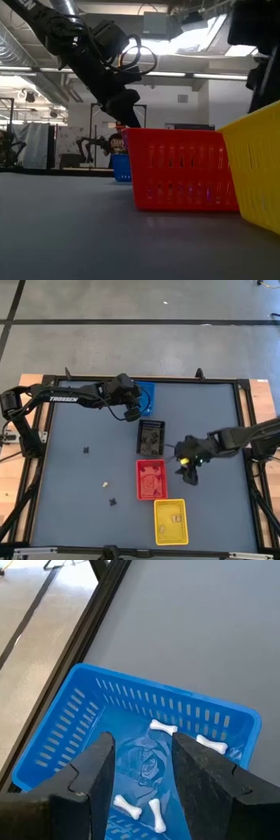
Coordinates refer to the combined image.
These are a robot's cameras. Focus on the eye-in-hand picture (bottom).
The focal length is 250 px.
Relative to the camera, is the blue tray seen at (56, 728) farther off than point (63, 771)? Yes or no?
Yes.

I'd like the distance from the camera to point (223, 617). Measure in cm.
27 centimetres.

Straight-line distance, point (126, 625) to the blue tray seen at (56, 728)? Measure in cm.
16 centimetres.

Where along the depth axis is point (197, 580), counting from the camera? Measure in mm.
305 millimetres.

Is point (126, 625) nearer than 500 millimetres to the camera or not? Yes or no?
Yes.

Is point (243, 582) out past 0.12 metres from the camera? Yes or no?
Yes.

